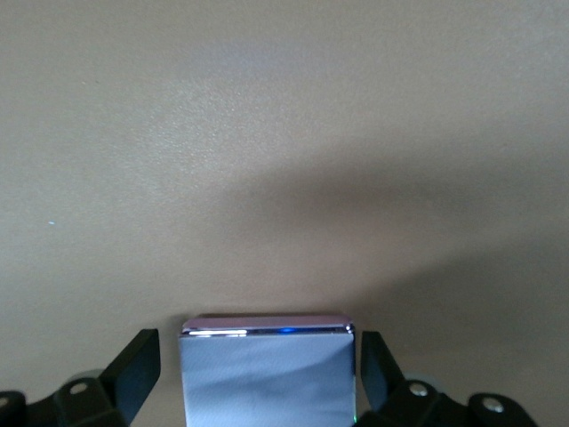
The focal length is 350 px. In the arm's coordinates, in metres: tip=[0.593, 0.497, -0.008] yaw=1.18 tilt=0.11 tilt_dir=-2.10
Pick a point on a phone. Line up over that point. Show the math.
Phone: pixel (267, 374)
Where the gripper would land: (264, 340)
Offset right in the image ~ 0.005 m
Offset up in the image ~ -0.006 m
Image right, in the arm's axes = (cos(yaw), sin(yaw)) = (cos(1.18), sin(1.18)) = (0.381, 0.925)
Image up, in the arm's axes = (-sin(yaw), cos(yaw)) = (-0.925, 0.381)
Move = offset right * image right + offset up * image up = 0.005 * (0.381, 0.925) + (-0.006) * (-0.925, 0.381) = (0.007, 0.002) m
Target = tip + move = (0.593, 0.497) + (0.007, 0.002) = (0.600, 0.499) m
Length of the move = sqrt(0.007**2 + 0.002**2) = 0.007 m
Lined up to begin with (within 0.02 m)? 0.007 < 0.02, so yes
